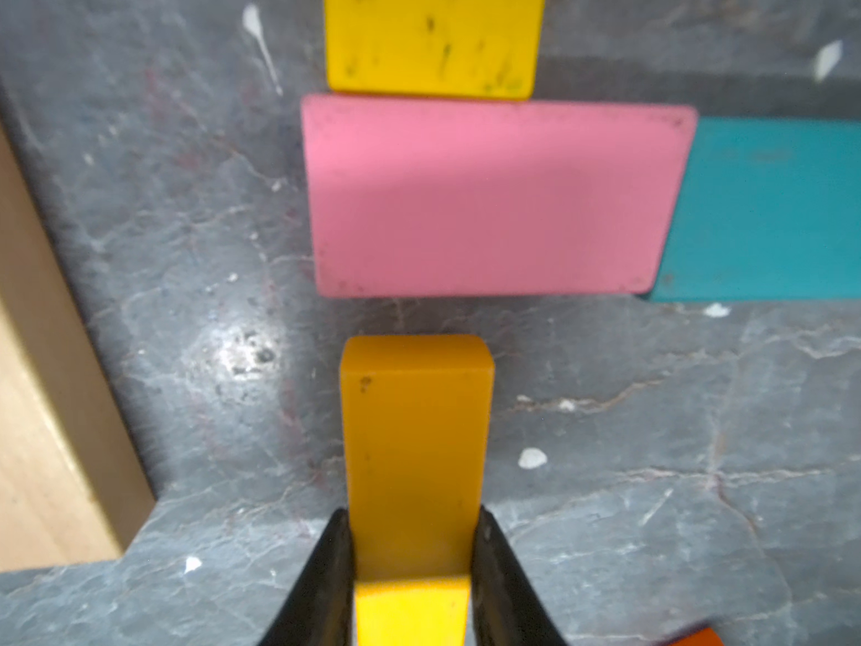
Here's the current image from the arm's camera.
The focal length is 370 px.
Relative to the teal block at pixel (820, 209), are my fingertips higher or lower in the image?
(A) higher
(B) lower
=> B
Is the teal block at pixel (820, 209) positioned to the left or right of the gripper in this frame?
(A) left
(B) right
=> B
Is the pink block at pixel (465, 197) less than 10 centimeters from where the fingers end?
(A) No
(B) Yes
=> B
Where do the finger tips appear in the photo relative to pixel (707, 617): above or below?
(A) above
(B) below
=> A
